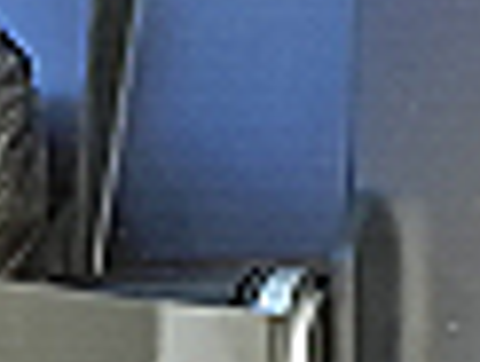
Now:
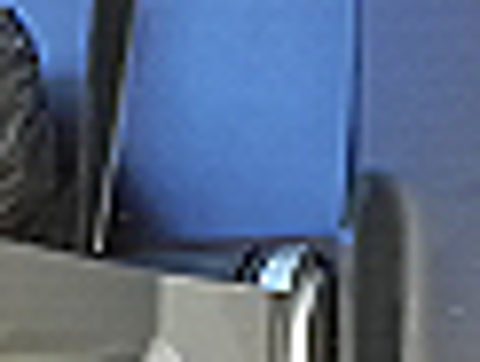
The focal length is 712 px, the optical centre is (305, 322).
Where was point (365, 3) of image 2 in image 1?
[360, 23]
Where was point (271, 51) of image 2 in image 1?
[267, 70]
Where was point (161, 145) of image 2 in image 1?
[158, 164]
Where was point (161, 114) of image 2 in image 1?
[158, 133]
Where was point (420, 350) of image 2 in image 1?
out of view
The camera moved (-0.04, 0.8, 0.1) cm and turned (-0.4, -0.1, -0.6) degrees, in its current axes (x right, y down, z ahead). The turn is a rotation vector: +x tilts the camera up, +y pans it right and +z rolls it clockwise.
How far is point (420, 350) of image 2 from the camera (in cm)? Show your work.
Same point in image 1: out of view, so can't triangulate
Depth by eye ≈ 37.7 cm
